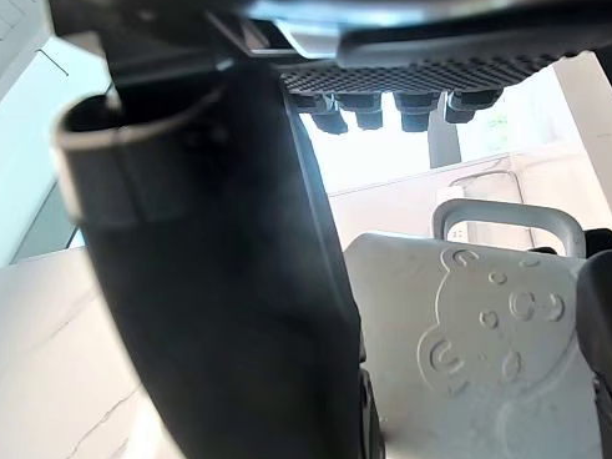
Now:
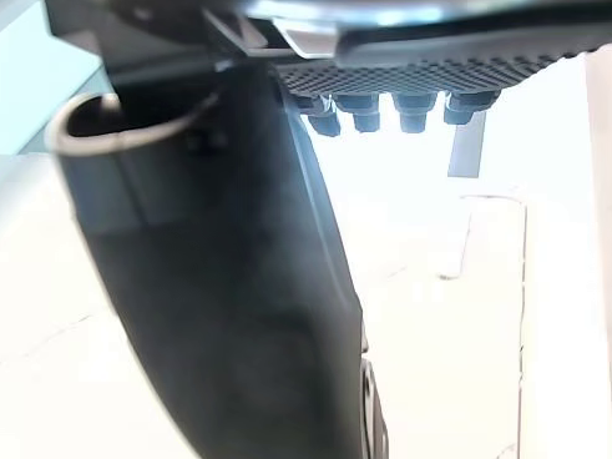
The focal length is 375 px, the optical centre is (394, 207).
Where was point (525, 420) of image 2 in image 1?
hidden
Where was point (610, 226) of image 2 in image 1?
[604, 156]
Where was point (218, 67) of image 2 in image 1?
on the gripper
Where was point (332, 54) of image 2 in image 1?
on the gripper
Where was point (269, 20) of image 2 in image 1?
on the gripper
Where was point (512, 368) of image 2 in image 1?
hidden
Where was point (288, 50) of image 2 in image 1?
on the gripper
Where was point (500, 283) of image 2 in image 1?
hidden
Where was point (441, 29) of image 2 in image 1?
on the gripper
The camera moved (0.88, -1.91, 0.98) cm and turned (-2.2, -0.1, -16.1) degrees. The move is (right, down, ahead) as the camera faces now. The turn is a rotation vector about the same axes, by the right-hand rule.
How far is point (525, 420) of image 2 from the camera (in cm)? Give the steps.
Same point in image 1: hidden, so can't triangulate
Depth ≈ 69.1 cm
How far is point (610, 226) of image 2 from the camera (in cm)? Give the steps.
Same point in image 1: (604, 156)
Lens distortion: small
With the camera's turn undone = (604, 156) rotated by (2.2, 0.1, 16.1) degrees = (613, 202)
Parallax in y = 202 - 226 = -24 px
Pixels from centre = 202 - 207 = -5 px
Depth = (focal length × move down - pixels from centre × move ahead) / parallax = (375 × (-1.91) - (-5) × 0.98) / (-24) = (-716.25 - (-4.9)) / (-24) = -711.35 / (-24) = 29.6 cm
